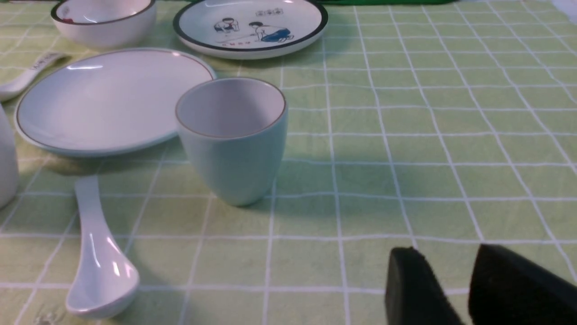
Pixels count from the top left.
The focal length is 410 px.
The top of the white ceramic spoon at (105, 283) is 2.2 centimetres above the table.
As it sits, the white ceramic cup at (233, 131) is 7.6 centimetres tall.
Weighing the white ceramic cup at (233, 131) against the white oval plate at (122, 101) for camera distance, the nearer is the white ceramic cup.
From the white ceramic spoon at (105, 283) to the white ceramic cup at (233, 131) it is 13.8 centimetres.
